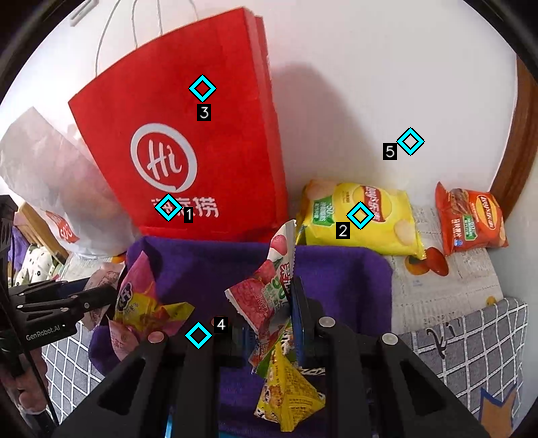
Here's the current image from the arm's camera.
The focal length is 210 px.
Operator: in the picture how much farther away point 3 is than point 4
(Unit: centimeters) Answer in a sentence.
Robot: Relative to point 4, point 3 is further back by 5.5 cm.
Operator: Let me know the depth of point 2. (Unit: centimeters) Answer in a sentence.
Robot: The depth of point 2 is 25.0 cm.
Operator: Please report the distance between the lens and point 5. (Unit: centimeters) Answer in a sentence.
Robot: The depth of point 5 is 24.4 cm.
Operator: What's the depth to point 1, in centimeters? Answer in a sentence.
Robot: From the lens, point 1 is about 23.4 cm away.
